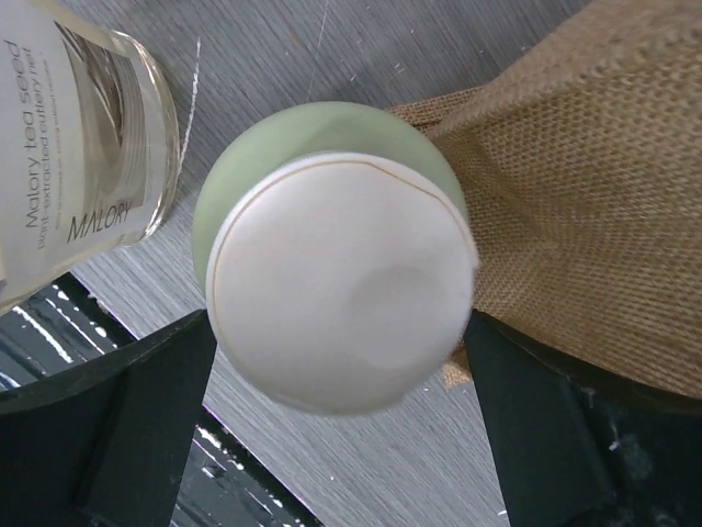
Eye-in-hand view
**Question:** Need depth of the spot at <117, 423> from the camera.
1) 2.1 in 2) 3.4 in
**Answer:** 2

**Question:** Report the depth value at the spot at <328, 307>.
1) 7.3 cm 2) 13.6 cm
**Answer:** 1

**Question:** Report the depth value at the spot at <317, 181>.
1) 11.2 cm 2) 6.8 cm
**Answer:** 2

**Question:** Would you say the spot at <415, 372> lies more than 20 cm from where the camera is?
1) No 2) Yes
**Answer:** 1

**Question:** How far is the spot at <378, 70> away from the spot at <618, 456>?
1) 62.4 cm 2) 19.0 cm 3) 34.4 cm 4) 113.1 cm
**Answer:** 2

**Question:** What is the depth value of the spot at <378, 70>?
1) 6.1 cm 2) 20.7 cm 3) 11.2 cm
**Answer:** 2

